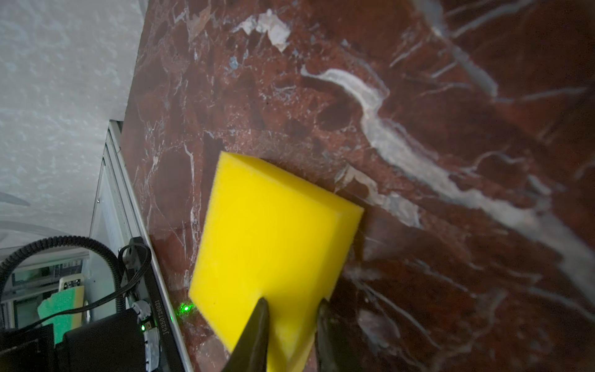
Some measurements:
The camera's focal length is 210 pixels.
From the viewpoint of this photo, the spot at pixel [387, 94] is 3.2 in away.
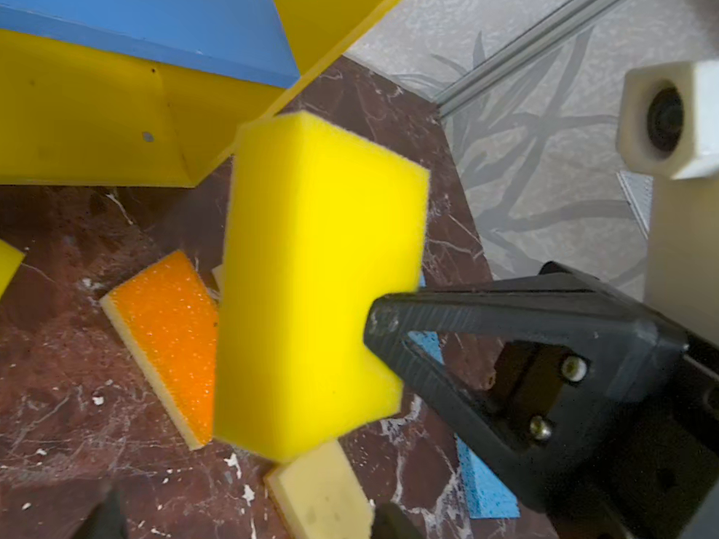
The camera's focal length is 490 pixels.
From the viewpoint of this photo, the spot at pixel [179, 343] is 12.4 in away.
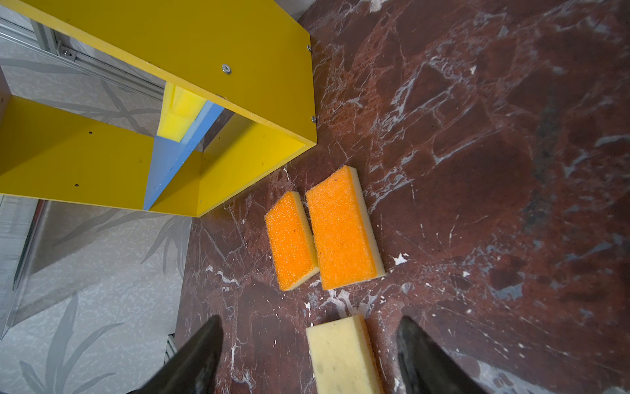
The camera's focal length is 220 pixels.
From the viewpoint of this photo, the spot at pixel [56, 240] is 22.7 in away.
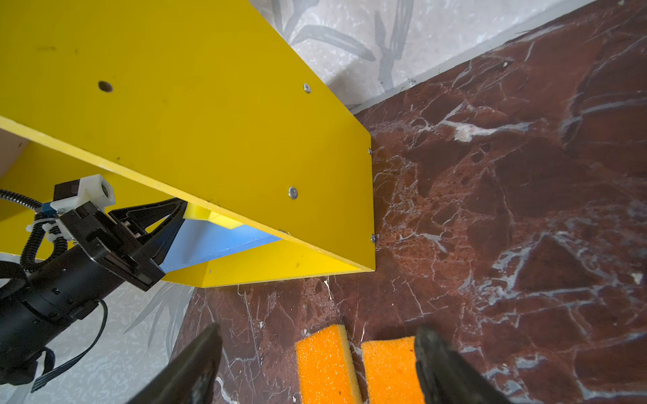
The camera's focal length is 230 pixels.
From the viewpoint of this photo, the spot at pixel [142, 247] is 9.4 in away.
